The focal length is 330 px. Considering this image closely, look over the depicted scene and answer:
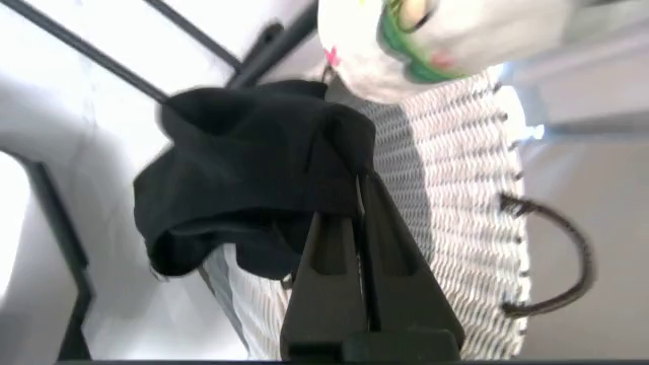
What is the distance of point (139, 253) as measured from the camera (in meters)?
0.589

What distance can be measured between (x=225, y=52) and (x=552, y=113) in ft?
3.300

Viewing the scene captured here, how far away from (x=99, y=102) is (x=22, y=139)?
12.1 cm

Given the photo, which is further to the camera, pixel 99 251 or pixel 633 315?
pixel 633 315

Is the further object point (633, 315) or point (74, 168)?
point (633, 315)

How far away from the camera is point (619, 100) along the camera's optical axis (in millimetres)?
895

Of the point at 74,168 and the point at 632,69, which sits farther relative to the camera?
the point at 632,69

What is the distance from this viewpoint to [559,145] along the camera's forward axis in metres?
1.040

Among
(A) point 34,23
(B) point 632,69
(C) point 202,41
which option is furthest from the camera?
(B) point 632,69

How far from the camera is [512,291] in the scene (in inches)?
15.69

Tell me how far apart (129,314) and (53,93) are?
39.0 centimetres

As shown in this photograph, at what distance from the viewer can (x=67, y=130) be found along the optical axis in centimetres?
53.5

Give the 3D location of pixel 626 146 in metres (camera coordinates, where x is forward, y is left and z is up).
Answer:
(0.906, -0.849, 0.095)

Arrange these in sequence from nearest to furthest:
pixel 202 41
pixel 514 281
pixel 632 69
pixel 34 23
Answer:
pixel 514 281, pixel 34 23, pixel 202 41, pixel 632 69

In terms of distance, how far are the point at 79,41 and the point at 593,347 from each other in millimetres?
1226

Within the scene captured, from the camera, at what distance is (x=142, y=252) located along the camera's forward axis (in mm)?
591

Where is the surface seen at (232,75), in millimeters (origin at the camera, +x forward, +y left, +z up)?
(665, 177, 212)

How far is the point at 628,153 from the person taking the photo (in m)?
0.894

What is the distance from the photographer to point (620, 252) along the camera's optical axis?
32.00 inches

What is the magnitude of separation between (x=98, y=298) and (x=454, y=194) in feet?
1.981

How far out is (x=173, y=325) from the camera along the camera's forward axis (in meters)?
0.611

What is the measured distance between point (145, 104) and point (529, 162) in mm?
1118

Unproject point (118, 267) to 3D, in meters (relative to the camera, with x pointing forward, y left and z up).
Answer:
(0.573, 0.353, -0.151)
